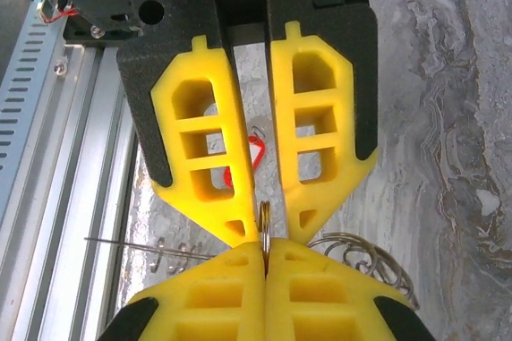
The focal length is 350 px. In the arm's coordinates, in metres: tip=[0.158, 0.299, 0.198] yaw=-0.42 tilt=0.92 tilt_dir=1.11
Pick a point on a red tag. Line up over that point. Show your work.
Red tag: pixel (257, 148)
Spot straight below the gripper: (253, 290)
Offset right in the picture ≈ 0.003 m
Offset up in the picture ≈ 0.109 m
Picture right, in the arm's axes = (cos(yaw), sin(yaw)) = (cos(-0.42), sin(-0.42)) = (0.913, -0.408)
Picture up, in the arm's axes = (-sin(yaw), cos(yaw)) = (0.408, 0.913)
Move = offset right × picture right + offset up × picture up = 0.003 × (0.913, -0.408) + 0.109 × (0.408, 0.913) = (0.047, 0.098) m
Goal = tip + move = (0.158, 0.299) + (0.047, 0.098) = (0.205, 0.397) m
Distance to move = √(0.047² + 0.098²) = 0.109 m
Lined up already (within 0.02 m)? 0.109 ≥ 0.02, so no
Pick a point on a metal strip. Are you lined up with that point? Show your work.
Metal strip: pixel (3, 144)
Spot straight below the gripper: (253, 290)
Offset right in the picture ≈ -0.216 m
Offset up in the picture ≈ 0.116 m
Picture right, in the arm's axes = (cos(yaw), sin(yaw)) = (cos(-0.42), sin(-0.42)) = (0.913, -0.408)
Picture up, in the arm's axes = (-sin(yaw), cos(yaw)) = (0.408, 0.913)
Move = offset right × picture right + offset up × picture up = -0.216 × (0.913, -0.408) + 0.116 × (0.408, 0.913) = (-0.150, 0.194) m
Goal = tip + move = (0.158, 0.299) + (-0.150, 0.194) = (0.008, 0.493) m
Distance to move = √((-0.150)² + 0.194²) = 0.245 m
Lined up (within 0.02 m)? 0.245 ≥ 0.02, so no
